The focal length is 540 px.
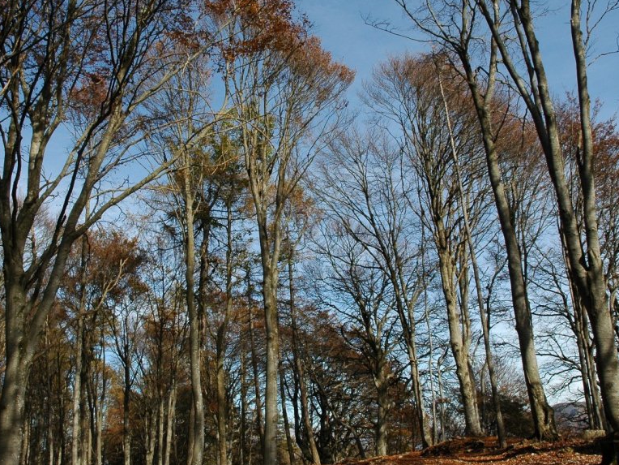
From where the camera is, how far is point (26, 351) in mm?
4448

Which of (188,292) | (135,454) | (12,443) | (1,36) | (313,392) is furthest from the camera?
(135,454)

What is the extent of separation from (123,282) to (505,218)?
1311 cm

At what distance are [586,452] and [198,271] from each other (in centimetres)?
1033

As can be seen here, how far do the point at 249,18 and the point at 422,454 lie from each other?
8932mm

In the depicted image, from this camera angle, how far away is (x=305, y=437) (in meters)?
22.8

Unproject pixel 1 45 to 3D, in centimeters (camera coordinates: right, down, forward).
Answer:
(-160, -97, 268)

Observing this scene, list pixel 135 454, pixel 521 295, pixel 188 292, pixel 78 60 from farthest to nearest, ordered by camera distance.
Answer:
pixel 135 454 → pixel 188 292 → pixel 521 295 → pixel 78 60

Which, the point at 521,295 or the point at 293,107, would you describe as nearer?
the point at 521,295

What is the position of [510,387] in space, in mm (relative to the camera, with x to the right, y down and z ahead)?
(11283, 8740, 31318)

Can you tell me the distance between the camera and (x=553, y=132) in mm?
7533

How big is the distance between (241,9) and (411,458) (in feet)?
28.4

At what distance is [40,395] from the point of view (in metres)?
22.5

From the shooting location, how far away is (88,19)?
522cm

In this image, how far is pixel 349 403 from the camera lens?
23867 mm

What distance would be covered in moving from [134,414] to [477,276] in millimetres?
26489

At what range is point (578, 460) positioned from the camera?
733cm

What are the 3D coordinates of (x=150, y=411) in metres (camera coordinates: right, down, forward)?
(-8.12, 9.07, 27.03)

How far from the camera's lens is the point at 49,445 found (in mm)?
22704

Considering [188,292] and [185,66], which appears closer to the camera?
[185,66]

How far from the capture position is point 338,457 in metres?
27.1

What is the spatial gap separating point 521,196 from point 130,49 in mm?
12027

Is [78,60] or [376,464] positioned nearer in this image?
[78,60]
